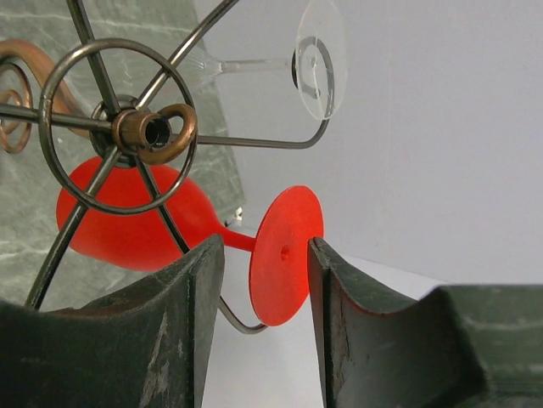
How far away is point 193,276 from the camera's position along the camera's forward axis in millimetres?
95

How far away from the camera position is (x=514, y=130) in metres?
0.368

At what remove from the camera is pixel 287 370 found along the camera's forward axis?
1.436 feet

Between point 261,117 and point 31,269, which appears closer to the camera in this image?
point 31,269

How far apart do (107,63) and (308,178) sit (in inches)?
13.12

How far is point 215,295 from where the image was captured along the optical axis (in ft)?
0.436

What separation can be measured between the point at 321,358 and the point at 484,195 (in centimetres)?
40.0

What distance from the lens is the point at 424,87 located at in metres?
0.396

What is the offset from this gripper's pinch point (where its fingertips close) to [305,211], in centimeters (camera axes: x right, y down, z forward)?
(1.8, -1.2, 3.5)

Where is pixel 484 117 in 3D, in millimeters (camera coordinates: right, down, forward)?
(236, -96, 378)

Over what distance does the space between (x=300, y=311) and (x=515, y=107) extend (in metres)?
0.382

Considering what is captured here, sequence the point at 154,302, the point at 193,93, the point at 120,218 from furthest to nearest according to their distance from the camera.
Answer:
1. the point at 193,93
2. the point at 120,218
3. the point at 154,302

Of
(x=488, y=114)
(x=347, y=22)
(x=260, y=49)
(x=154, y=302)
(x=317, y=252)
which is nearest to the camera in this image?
(x=154, y=302)

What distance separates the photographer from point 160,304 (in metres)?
0.071

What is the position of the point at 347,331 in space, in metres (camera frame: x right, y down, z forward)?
(0.016, 0.030, 0.078)

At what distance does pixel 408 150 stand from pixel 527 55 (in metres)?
0.158

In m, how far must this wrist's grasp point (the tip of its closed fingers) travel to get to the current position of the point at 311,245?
0.020

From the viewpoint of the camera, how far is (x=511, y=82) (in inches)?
13.66

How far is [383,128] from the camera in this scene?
0.450 m

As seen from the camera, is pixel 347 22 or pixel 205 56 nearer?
pixel 347 22

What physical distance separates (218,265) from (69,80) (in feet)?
1.186

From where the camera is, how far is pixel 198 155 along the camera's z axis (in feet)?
1.861

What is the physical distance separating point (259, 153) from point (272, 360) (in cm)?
34.1

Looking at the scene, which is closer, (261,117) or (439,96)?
(439,96)

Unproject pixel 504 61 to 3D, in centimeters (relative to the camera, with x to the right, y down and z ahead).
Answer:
(23.5, -14.5, 34.1)

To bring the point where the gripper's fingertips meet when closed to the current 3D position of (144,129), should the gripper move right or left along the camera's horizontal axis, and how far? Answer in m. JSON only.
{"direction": "left", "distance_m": 0.038}

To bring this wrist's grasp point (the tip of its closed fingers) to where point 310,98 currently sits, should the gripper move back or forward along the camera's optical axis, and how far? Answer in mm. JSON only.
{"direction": "forward", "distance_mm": 32}
